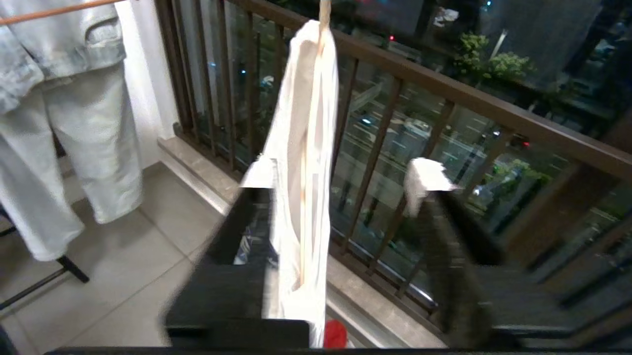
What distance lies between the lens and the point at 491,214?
74.8 cm

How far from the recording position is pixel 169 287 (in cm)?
121.7

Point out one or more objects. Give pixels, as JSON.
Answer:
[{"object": "shirt", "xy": [301, 162]}, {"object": "railing", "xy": [444, 88]}]
